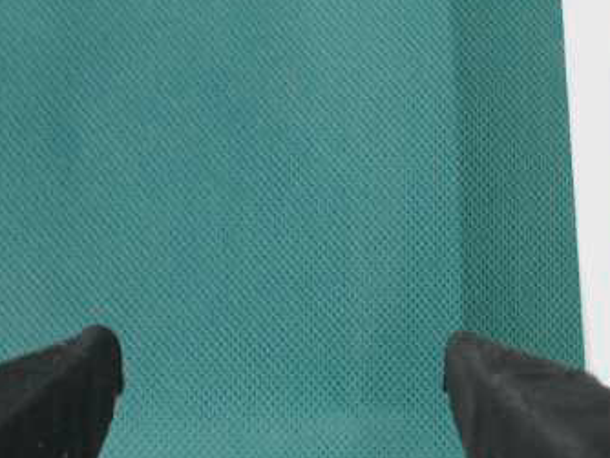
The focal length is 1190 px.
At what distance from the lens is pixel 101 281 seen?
242mm

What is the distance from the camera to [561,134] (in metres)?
0.260

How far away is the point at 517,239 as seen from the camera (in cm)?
25.5

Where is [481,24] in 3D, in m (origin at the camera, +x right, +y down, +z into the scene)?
(0.039, -0.045, 0.263)

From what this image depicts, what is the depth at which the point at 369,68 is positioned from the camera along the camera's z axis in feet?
0.848

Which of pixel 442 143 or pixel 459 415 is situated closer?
pixel 459 415

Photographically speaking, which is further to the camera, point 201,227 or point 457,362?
point 201,227

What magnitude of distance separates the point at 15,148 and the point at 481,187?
9.8cm

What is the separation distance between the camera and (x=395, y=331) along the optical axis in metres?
0.248

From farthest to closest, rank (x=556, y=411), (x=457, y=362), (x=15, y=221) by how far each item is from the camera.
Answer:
(x=15, y=221), (x=457, y=362), (x=556, y=411)

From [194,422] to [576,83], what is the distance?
0.109 metres

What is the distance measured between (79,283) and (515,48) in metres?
0.107

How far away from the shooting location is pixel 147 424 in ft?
0.779

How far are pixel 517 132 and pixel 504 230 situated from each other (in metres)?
0.022

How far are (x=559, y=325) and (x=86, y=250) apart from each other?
0.330 ft

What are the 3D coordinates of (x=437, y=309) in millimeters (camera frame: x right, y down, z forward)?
(28, 17, 250)

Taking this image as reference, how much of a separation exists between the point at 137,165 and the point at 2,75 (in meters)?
0.033

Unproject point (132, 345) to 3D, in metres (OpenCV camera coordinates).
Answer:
(-0.035, 0.024, 0.240)

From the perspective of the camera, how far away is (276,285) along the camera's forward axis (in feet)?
0.809

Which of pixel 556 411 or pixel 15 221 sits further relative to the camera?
pixel 15 221

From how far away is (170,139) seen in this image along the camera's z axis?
250mm

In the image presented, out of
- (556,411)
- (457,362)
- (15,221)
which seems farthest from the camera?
(15,221)

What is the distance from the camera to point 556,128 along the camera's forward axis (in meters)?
0.261
